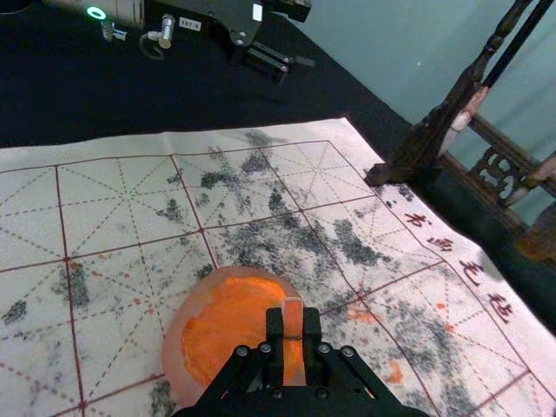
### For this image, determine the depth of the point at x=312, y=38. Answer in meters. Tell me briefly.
In camera coordinates, the point at x=312, y=38 has a depth of 0.68 meters.

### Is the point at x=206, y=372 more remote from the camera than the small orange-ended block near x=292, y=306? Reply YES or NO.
YES

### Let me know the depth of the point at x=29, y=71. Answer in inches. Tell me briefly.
Along the camera's viewing axis, the point at x=29, y=71 is 15 inches out.

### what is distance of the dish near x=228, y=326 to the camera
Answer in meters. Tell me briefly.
Looking through the camera, the dish near x=228, y=326 is about 0.22 meters away.

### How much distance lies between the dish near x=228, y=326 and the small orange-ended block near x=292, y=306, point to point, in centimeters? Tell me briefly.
From the dish near x=228, y=326 to the small orange-ended block near x=292, y=306 it is 8 centimeters.

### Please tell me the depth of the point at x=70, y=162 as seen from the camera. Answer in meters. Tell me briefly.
The point at x=70, y=162 has a depth from the camera of 0.30 meters.

